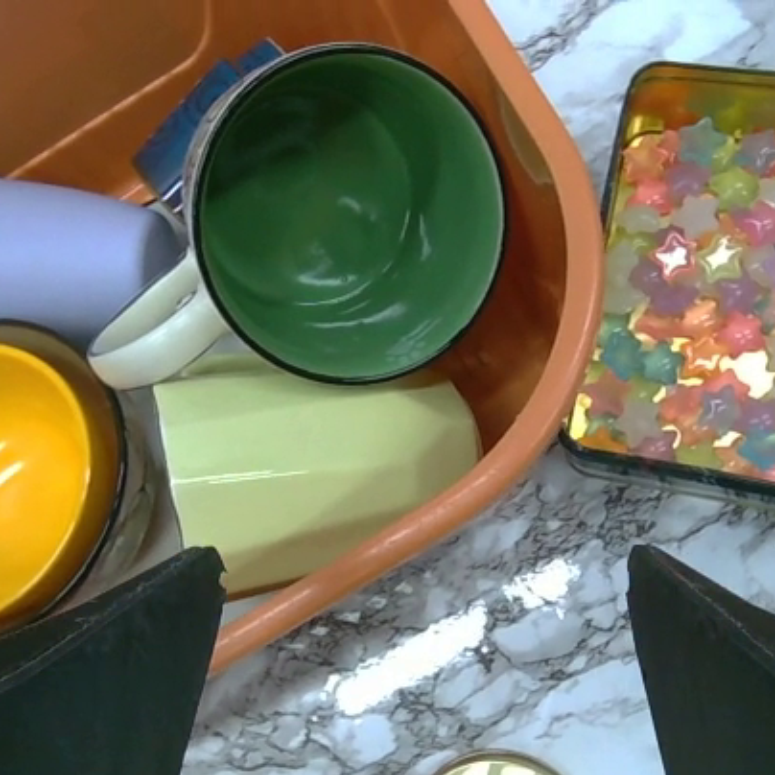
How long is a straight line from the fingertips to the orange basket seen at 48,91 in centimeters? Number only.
30.9
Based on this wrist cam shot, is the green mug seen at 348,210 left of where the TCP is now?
yes
